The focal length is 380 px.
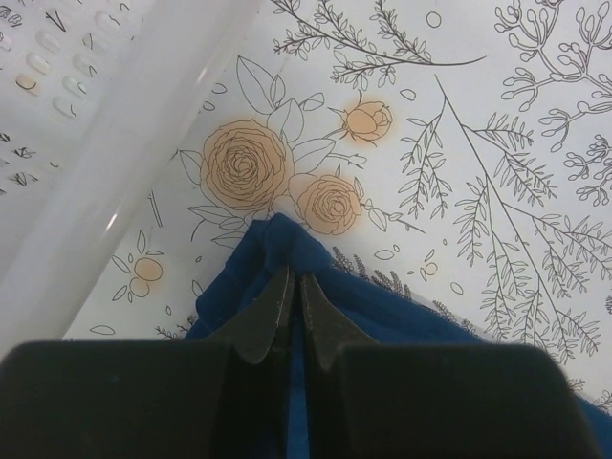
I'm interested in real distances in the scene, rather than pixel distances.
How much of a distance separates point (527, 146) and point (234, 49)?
13.3cm

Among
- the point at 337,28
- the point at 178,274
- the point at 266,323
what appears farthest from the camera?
the point at 178,274

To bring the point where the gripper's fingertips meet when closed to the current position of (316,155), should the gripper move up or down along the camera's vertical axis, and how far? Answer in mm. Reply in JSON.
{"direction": "up", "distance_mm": 52}

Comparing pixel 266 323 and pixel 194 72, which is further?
pixel 194 72

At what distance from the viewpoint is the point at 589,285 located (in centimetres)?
17.8

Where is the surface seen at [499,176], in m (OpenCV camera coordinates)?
(0.090, -0.025, 0.166)

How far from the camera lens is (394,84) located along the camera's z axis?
15.7 centimetres

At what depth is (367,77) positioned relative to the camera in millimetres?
156

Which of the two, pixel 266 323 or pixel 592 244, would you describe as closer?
pixel 266 323

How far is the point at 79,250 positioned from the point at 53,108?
0.201 ft

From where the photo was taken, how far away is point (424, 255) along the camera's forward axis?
0.17 metres

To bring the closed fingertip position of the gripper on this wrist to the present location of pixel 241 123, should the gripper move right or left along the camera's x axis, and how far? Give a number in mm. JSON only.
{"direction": "left", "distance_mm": 23}

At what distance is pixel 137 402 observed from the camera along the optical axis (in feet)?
0.10

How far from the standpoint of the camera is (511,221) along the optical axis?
0.17 m

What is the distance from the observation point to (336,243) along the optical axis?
17.1cm

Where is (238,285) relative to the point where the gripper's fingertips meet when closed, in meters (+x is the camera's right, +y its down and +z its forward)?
(-0.026, 0.006, 0.020)

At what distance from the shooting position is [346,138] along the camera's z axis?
161 millimetres

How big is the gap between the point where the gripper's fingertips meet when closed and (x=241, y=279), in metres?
0.03

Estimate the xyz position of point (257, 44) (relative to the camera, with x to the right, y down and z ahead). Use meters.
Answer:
(-0.017, -0.077, 0.152)

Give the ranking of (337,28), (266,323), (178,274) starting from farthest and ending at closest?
1. (178,274)
2. (337,28)
3. (266,323)

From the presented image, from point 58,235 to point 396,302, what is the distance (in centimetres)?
15.6

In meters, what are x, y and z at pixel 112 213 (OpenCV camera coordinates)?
(-0.083, -0.009, 0.166)

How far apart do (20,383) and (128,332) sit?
162 mm

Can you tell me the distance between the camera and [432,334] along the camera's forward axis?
0.567 ft

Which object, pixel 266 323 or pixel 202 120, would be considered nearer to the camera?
pixel 266 323

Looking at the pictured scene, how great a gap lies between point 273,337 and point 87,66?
0.14 m
